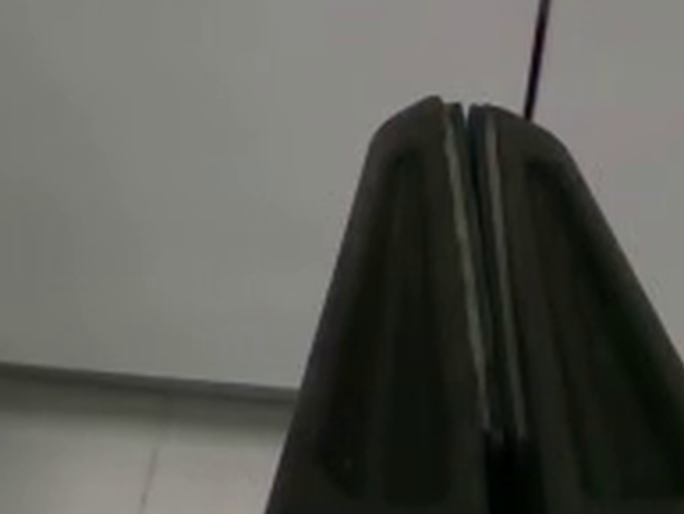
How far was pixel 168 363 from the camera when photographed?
69.4 centimetres

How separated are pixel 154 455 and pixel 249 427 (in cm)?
6.4

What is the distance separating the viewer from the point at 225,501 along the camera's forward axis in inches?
29.76

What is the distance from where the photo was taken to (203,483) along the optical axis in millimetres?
763

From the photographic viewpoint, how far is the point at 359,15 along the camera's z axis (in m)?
0.46

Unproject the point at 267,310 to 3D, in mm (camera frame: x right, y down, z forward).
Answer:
(-39, 29, 641)

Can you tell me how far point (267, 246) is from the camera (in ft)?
1.94

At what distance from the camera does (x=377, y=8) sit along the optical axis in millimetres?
457

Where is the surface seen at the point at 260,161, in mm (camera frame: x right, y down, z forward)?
(-37, -44, 539)

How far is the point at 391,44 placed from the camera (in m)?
0.47

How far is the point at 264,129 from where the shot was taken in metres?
0.52

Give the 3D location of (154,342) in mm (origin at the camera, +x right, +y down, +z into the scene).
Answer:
(-106, 48, 677)

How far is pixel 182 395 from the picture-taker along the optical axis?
80.1 centimetres

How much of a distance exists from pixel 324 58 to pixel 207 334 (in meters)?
0.23
